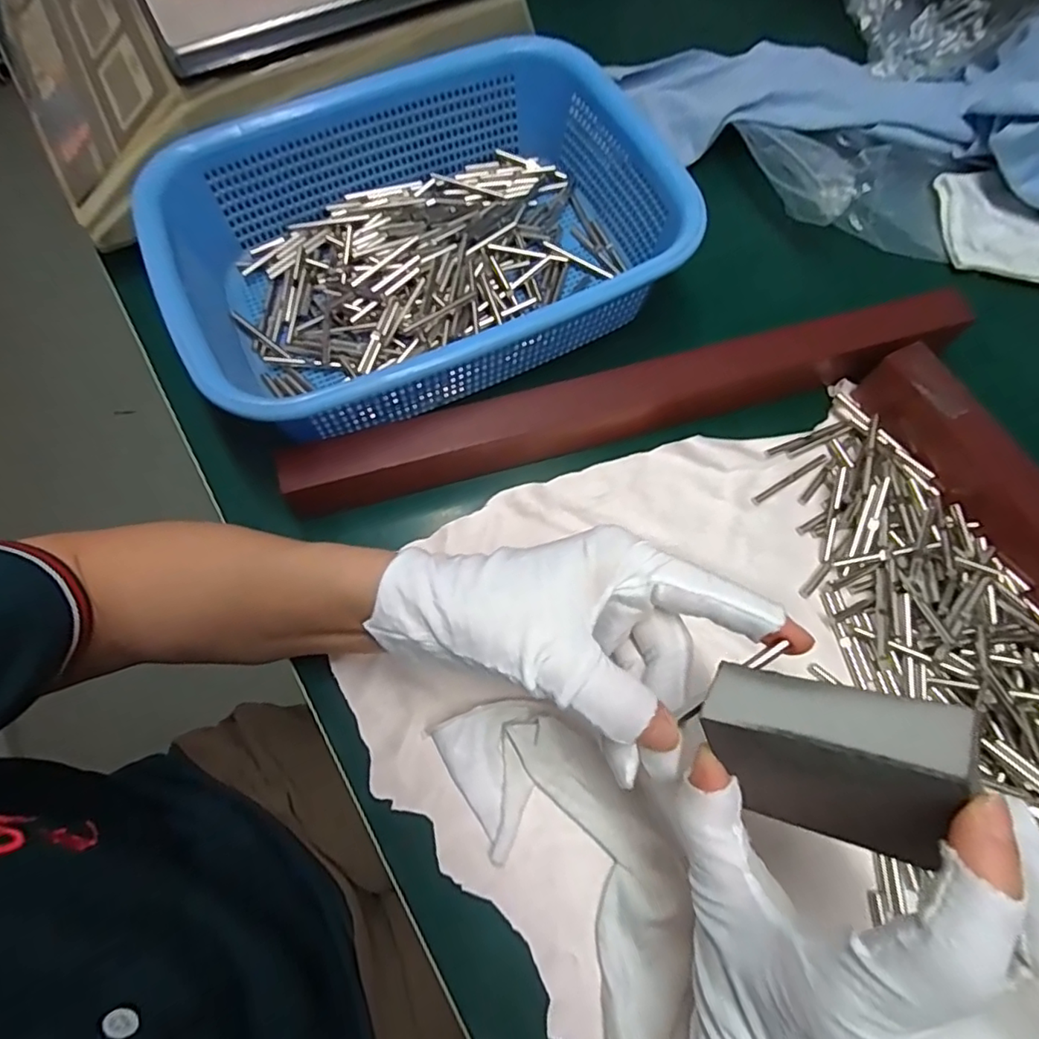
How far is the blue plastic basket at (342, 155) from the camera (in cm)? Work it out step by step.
Edges: (168, 331), (680, 162)
Actual size ~ 32.5 cm
Apparent size = sqrt((680 - 168)**2 + (331 - 162)**2) = 539 px
Focal length ~ 580 px
Distance from the camera = focal length * actual size / apparent size = 580 * 32.5 / 539 = 35.0 cm
